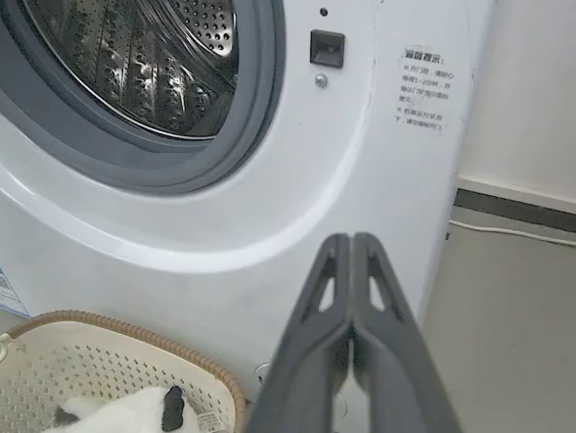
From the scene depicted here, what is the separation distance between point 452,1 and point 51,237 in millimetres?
492

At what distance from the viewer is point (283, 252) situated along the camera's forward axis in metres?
0.431

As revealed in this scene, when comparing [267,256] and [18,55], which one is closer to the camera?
[267,256]

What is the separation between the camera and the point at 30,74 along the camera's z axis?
0.541 m

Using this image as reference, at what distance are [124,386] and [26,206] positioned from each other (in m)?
0.239

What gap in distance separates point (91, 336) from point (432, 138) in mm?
459

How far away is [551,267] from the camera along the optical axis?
2.631ft

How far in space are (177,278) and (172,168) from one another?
12.1 centimetres

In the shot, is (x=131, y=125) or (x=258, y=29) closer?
(x=258, y=29)

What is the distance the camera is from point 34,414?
23.83 inches

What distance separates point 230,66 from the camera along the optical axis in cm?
46.7

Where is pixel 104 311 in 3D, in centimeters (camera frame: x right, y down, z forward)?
(-22.4, 11.6, 62.1)

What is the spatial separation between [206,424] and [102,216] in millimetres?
257

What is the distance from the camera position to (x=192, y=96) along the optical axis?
509 mm

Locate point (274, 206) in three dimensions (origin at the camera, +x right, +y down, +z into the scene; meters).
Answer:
(-0.010, -0.010, 0.432)

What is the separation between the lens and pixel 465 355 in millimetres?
685

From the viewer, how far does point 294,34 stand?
34.3 centimetres

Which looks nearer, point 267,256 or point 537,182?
point 267,256

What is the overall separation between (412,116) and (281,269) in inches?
7.58

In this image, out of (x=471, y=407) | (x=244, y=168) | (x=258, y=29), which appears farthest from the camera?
(x=471, y=407)

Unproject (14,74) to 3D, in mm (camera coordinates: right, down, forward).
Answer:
(-268, -139, 524)

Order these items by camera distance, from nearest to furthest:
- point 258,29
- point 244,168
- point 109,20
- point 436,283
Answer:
point 258,29
point 244,168
point 109,20
point 436,283

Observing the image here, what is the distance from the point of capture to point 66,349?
0.600 m
